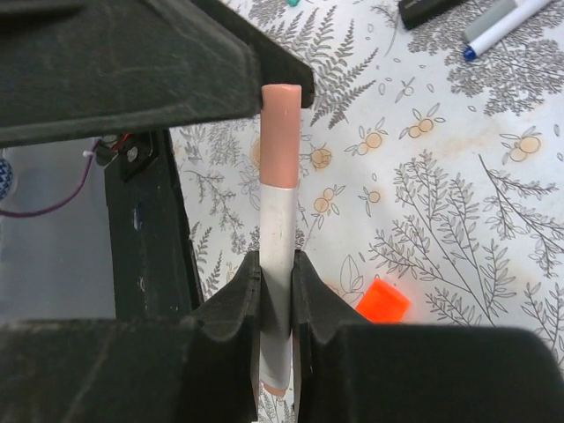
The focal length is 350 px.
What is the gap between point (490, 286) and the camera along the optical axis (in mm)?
189

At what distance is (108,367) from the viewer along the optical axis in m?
0.032

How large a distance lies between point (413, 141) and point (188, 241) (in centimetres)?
22.8

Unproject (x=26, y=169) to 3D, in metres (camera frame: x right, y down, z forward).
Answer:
(-0.518, -0.093, 0.694)

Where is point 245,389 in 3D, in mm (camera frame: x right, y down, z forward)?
(-8, 36, 70)

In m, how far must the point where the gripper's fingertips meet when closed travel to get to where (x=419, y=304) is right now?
0.109

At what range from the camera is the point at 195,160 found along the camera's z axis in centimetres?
36.9

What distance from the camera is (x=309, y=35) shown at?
1.028 ft

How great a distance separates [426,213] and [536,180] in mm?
60

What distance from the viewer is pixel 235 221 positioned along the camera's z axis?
31.3 cm

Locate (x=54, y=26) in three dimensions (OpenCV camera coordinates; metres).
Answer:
(-0.043, -0.036, 0.065)

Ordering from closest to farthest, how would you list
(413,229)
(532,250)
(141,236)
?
(532,250), (413,229), (141,236)

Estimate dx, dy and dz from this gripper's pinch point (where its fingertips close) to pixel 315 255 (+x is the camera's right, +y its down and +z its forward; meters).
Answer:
(0.026, 0.010, 0.109)

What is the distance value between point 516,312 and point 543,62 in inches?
5.69

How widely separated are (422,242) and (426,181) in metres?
0.040

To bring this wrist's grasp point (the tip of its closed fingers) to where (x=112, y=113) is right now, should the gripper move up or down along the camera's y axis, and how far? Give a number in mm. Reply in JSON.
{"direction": "up", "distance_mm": 39}

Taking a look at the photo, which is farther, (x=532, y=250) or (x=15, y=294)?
(x=15, y=294)

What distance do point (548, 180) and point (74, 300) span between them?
1.706 feet

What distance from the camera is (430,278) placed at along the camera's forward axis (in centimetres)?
20.8

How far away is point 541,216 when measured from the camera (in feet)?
0.600

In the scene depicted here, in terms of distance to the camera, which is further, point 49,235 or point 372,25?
point 49,235

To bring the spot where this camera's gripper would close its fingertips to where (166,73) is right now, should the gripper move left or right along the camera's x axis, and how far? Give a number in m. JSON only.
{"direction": "left", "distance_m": 0.020}

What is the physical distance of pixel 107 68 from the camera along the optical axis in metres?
0.065

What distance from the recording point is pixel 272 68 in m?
0.117

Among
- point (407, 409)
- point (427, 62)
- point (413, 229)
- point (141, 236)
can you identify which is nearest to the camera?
point (407, 409)

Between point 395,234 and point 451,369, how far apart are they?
20.3 cm

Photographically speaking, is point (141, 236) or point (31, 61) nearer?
point (31, 61)
